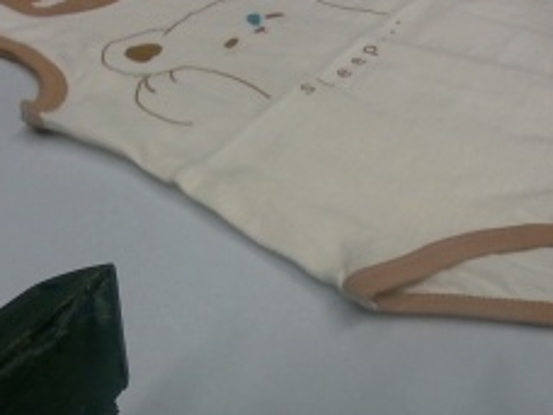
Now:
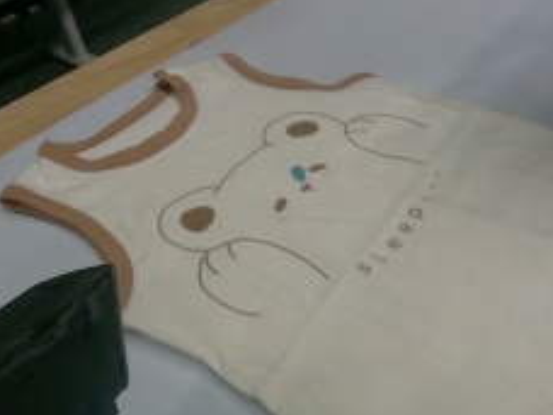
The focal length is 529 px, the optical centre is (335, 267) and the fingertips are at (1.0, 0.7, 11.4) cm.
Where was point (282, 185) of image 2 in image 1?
[235, 29]
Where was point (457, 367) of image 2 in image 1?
[393, 165]
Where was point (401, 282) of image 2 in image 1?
[345, 101]
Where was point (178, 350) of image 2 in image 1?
[101, 148]
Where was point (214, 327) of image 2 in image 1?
[142, 131]
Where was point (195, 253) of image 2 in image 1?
[135, 77]
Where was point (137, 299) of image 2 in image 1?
[67, 108]
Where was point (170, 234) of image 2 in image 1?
[113, 62]
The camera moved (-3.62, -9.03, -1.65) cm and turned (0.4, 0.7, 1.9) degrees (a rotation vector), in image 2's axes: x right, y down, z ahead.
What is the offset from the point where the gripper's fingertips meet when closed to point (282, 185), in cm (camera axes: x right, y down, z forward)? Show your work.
Same point in image 1: (235, 29)
Lens distortion: small
With the camera's turn undone = (235, 29) rotated by (-0.4, -0.7, -1.9) degrees = (221, 36)
Parallax in y = 36 − 185 = -149 px
Pixels from centre = 36 − 267 = -231 px
Depth = (focal length × move down − pixels from centre × move ahead) / parallax = (529 × (-9.03) − (-231) × (-1.65)) / (-149) = (-4776.87 − 381.15) / (-149) = -5158.02 / (-149) = 34.6 cm
Right of the camera = (x − centre x) × depth / focal length = (282 − 335) × 34.6 / 529 = -3.5 cm
Down from the camera = (y − centre y) × depth / focal length = (185 − 267) × 34.6 / 529 = -5.4 cm
From the fingertips = (right, down, depth) − fingertips = (-3.5, -5.4, 34.6) − (1.0, 0.7, 11.4) = (-4.5, -6.1, 23.2) cm
Between the fingers? no
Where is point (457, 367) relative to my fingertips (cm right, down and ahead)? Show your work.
Same point in image 1: (393, 165)
Lens distortion: small
With the camera's turn undone = (393, 165) rotated by (-0.4, -0.7, -1.9) degrees = (383, 167)
Parallax in y = 167 − 367 = -200 px
Pixels from centre = 167 − 267 = -100 px
Depth = (focal length × move down − pixels from centre × move ahead) / parallax = (529 × (-9.03) − (-100) × (-1.65)) / (-200) = (-4776.87 − 165) / (-200) = -4941.87 / (-200) = 24.7 cm
Right of the camera = (x − centre x) × depth / focal length = (457 − 335) × 24.7 / 529 = 5.7 cm
Down from the camera = (y − centre y) × depth / focal length = (367 − 267) × 24.7 / 529 = 4.7 cm
From the fingertips = (right, down, depth) − fingertips = (5.7, 4.7, 24.7) − (1.0, 0.7, 11.4) = (4.7, 4.0, 13.3) cm
Between the fingers? no
